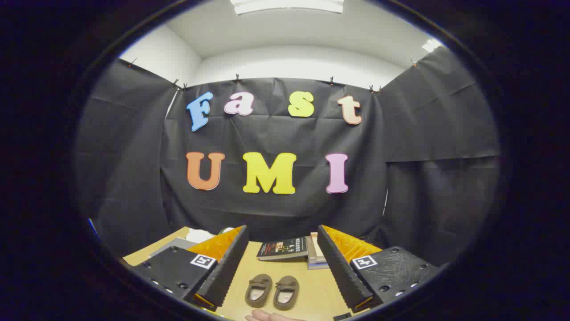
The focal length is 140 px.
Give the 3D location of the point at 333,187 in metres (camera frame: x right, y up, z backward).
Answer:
(0.295, -0.183, -0.921)

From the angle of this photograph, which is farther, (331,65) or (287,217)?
(331,65)

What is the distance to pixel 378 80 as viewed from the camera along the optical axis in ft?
3.268

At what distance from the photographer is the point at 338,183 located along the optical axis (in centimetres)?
92.2

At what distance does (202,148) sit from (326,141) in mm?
902

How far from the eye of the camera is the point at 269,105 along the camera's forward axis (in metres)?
0.964

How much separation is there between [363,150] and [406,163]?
0.351 meters

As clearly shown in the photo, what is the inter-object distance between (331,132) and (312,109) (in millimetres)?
237

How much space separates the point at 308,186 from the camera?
92.6 cm

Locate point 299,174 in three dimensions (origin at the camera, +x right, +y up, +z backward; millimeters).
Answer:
(64, -89, -937)

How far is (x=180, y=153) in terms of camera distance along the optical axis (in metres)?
0.912

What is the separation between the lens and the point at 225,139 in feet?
3.086

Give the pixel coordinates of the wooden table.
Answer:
(311, 290)

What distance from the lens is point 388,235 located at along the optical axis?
0.731 meters

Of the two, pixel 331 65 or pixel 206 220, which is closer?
pixel 206 220

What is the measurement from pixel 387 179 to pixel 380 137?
1.196ft

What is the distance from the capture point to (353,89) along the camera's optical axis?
39.03 inches
